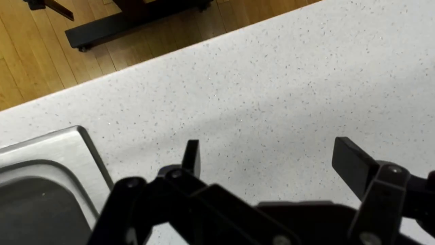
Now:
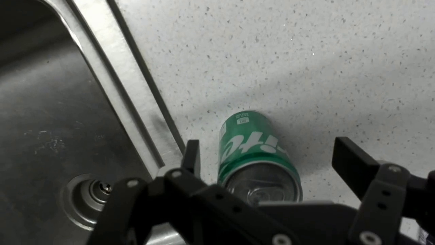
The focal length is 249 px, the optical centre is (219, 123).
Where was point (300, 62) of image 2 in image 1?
hidden
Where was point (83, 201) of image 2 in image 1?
out of view
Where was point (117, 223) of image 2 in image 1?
on the gripper
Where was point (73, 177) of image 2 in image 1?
out of view
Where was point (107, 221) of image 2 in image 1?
on the gripper
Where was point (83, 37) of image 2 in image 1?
[88, 213]
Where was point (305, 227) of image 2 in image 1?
on the gripper
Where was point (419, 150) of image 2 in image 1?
out of view
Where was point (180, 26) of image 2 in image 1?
hidden
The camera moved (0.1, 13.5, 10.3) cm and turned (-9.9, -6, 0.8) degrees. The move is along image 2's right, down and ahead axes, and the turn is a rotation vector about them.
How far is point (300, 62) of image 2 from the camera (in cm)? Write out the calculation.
Match in image 1: hidden, so can't triangulate
Estimated depth: about 24.0 cm
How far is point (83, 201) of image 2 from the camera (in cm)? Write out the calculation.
Match in image 1: out of view, so can't triangulate
Estimated depth: about 46.1 cm
